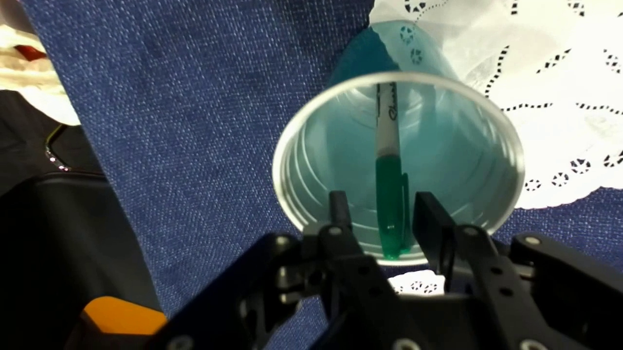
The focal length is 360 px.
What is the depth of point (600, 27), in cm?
20.6
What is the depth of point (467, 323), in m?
0.087
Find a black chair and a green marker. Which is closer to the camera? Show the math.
Black chair: at (59, 233), depth ≈ 77.0 cm
Green marker: at (389, 204), depth ≈ 17.0 cm
Comparison: 17.0 < 77.0
Closer to the camera: green marker
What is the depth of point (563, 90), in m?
0.227
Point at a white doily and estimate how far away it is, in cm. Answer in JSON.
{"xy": [559, 140], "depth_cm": 24.6}
